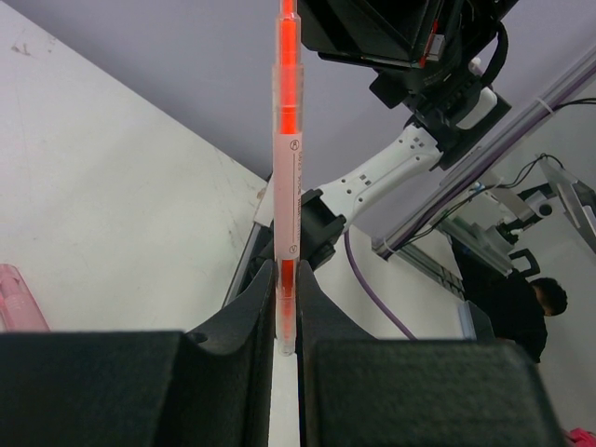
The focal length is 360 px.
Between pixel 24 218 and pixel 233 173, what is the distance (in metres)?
0.358

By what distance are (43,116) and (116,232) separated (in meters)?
0.208

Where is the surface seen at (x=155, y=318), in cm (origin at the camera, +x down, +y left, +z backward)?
(10.0, 16.2, -39.5)

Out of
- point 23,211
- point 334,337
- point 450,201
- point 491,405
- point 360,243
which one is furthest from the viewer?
point 360,243

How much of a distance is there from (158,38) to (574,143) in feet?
2.823

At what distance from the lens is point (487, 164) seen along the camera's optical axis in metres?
0.677

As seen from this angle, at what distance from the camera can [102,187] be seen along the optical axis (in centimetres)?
47.2

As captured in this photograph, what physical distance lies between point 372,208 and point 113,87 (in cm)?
55.1

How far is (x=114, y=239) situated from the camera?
0.430 m

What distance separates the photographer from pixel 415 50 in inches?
5.84

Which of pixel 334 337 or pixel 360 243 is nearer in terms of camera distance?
pixel 334 337

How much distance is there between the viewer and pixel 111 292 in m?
0.383

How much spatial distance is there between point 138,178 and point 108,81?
247 millimetres

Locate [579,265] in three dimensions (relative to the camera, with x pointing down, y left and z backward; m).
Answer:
(0.214, -1.487, -1.933)

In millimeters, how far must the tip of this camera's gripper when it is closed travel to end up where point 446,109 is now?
221

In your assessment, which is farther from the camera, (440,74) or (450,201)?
(450,201)

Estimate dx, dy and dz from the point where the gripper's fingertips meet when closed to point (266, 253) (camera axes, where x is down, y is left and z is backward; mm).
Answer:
(14, 44, -365)

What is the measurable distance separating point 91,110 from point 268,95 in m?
0.302

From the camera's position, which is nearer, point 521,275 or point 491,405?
point 491,405

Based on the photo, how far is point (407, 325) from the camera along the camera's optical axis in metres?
0.691

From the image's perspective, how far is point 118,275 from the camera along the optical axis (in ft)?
1.323

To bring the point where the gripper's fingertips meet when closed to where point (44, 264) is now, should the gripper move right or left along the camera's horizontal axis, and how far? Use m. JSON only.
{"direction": "left", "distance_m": 0.252}

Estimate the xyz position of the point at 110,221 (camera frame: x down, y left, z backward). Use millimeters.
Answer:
(-6, 238, -444)

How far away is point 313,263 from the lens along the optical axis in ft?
1.488

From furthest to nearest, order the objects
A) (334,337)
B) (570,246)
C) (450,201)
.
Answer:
1. (570,246)
2. (450,201)
3. (334,337)

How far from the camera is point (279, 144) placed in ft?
0.402

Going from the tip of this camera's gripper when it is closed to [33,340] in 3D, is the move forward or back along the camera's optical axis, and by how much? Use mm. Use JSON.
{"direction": "back", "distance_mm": 113}
